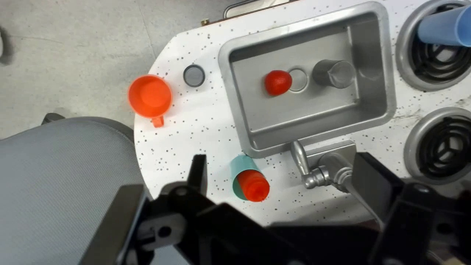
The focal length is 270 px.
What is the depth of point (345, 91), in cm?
47.3
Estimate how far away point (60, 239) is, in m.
0.55
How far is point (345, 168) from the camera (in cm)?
37.0
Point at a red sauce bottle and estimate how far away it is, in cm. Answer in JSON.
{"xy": [254, 186], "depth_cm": 34.1}
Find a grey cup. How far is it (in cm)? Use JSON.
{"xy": [333, 73], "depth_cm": 40.5}
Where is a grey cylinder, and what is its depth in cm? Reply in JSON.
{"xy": [193, 76], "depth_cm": 33.7}
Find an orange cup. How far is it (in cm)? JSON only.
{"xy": [150, 96], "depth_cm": 38.5}
